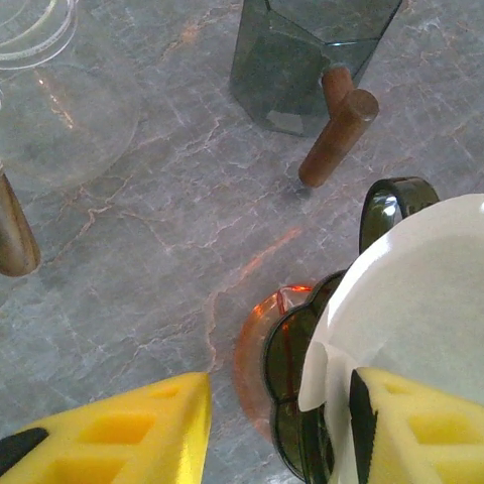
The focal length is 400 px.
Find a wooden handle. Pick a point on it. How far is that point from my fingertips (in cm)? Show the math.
Where the fingertips would meet: pixel (280, 389), depth ~ 9.4 cm
Wooden handle: pixel (357, 110), depth ~ 19.8 cm
Forward = object depth - fingertip depth = 19.8 - 9.4 = 10.4 cm
Right of the fingertips ~ 4.0 cm
Down from the fingertips ~ -10.1 cm
Total distance = sqrt(forward**2 + right**2 + down**2) = sqrt(10.4**2 + 4.0**2 + (-10.1)**2) = 15.0 cm
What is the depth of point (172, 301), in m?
0.251
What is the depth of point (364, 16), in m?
0.210
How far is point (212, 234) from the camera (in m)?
0.265
